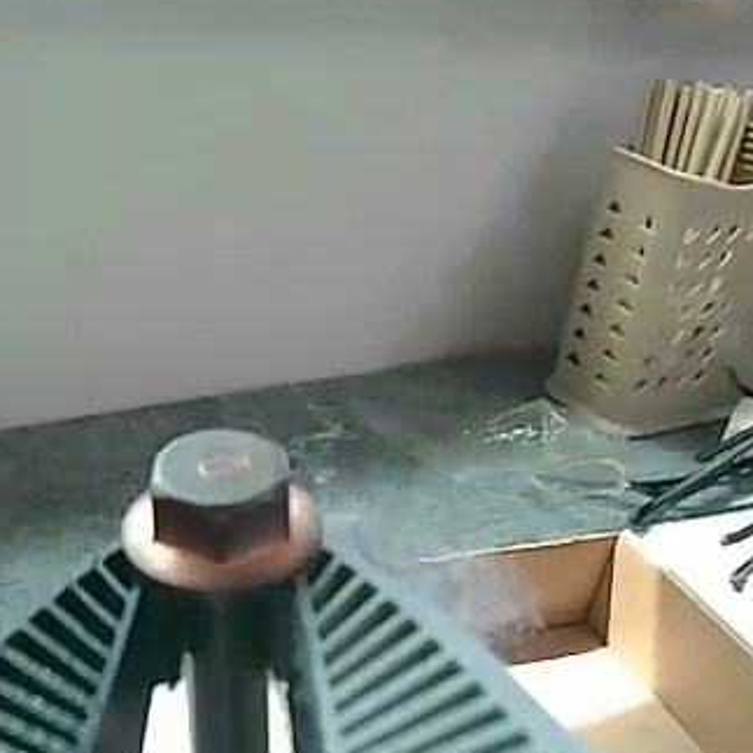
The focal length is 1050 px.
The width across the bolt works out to 1.5 cm.
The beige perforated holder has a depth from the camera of 60.5 cm.
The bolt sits 11.7 cm from the camera.
